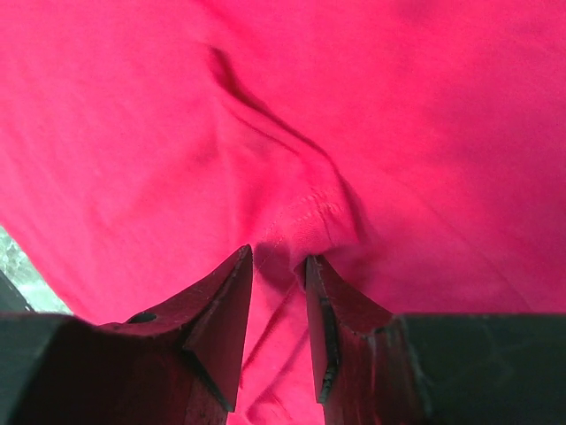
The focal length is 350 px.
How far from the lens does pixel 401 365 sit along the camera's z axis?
31 millimetres

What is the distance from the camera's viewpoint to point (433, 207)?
0.12 meters

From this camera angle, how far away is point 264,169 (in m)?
0.14

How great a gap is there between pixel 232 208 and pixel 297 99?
0.192ft

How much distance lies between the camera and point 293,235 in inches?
5.70

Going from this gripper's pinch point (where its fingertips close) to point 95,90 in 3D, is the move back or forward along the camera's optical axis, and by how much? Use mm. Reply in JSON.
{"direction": "forward", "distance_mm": 21}

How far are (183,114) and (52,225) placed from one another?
0.16 meters

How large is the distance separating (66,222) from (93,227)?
2.8 centimetres

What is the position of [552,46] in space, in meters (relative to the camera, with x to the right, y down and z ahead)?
(0.065, -0.041, 0.086)

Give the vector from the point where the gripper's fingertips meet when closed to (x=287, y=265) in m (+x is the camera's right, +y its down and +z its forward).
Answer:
(0.004, 0.005, 0.002)

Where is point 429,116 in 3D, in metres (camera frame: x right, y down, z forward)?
(0.042, -0.029, 0.105)

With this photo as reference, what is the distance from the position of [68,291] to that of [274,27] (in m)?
0.26

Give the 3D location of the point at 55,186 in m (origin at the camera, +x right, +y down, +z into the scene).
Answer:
(-0.152, -0.016, 0.223)

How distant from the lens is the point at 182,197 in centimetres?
17.2

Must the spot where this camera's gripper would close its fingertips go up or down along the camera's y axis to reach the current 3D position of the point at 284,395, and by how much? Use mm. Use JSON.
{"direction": "down", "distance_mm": 86}

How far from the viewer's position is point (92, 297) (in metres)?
0.26

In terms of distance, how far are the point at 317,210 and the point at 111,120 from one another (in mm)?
117

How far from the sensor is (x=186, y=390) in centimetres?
6.3

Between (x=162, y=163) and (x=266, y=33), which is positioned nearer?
(x=266, y=33)

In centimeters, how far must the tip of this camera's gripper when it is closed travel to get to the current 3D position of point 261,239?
1.1

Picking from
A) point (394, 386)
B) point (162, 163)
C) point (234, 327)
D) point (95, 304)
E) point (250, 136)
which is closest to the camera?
point (394, 386)

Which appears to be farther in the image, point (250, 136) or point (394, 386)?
point (250, 136)

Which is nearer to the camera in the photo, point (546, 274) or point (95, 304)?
point (546, 274)

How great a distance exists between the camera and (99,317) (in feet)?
0.88

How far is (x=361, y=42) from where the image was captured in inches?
4.18

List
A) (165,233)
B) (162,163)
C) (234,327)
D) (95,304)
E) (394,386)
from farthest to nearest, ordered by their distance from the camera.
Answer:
(95,304) > (165,233) > (162,163) > (234,327) > (394,386)
